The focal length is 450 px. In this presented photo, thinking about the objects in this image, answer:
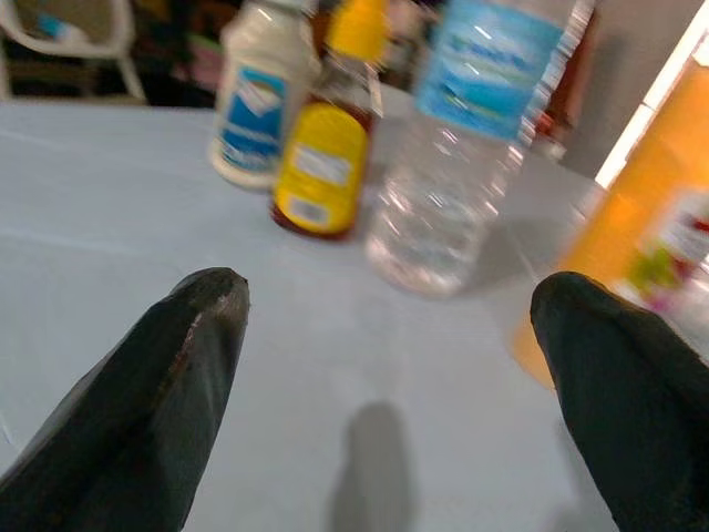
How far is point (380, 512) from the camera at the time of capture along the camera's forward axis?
145 millimetres

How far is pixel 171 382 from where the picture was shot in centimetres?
6.3

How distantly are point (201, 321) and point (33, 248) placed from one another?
0.600 feet

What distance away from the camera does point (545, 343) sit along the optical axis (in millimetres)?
96

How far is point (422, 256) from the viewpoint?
9.92 inches

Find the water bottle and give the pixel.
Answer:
[465, 132]

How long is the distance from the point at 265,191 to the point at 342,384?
0.17 metres

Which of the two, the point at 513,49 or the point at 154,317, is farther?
the point at 513,49

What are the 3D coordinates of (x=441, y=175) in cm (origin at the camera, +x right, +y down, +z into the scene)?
(4.4, -4.3, 22.6)

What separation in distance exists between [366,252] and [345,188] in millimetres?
41

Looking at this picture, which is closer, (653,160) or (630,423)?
(630,423)

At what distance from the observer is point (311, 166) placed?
10.29 inches

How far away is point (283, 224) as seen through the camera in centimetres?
28.1

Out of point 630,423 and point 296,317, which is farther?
point 296,317

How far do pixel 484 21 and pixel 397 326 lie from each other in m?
0.14

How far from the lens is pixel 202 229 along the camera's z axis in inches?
10.21

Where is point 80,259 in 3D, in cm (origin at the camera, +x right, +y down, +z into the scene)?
(-12.9, 0.0, 21.0)

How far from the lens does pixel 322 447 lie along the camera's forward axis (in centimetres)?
15.9
